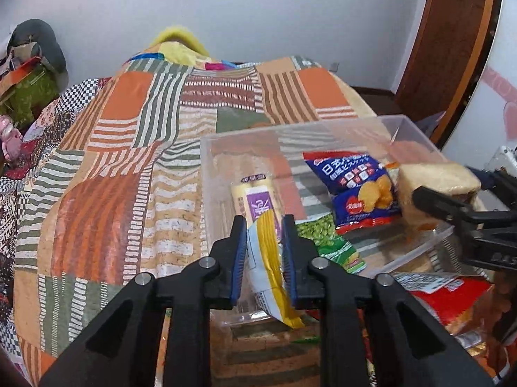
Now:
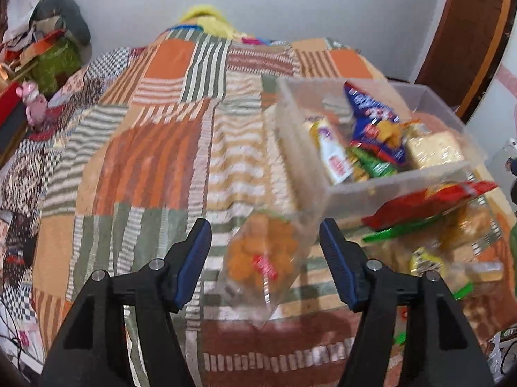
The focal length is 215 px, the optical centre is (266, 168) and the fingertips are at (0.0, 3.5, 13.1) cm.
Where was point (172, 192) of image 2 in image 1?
[108, 265]
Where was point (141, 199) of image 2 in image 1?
[84, 270]
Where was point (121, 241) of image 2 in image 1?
[70, 311]
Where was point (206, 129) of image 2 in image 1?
[143, 189]
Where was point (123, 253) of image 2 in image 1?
[73, 323]
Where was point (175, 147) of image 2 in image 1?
[113, 211]
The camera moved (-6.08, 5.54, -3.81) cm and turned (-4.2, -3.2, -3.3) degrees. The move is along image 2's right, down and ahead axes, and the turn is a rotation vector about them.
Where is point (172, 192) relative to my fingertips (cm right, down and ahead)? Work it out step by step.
In image 1: (108, 265)
Lens distortion: too large to triangulate
Depth by eye ≈ 22.2 cm
Right of the camera ≈ -10.4 cm
Down from the camera ≈ 2.6 cm
From the fingertips = (right, down, depth) - fingertips = (-10.4, 2.6, 22.2) - (0.0, 3.5, 13.1) = (-10.4, -0.9, 9.1) cm
Would closing now pinch that exact spot? no
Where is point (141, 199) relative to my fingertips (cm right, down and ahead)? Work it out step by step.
In image 1: (84, 270)
Lens distortion: too large to triangulate
Depth by eye ≈ 20.9 cm
Right of the camera ≈ -13.9 cm
Down from the camera ≈ 3.5 cm
From the fingertips = (right, down, depth) - fingertips = (-13.9, 3.5, 20.9) - (0.0, 3.5, 13.1) = (-13.9, 0.0, 7.8) cm
Would closing now pinch that exact spot? no
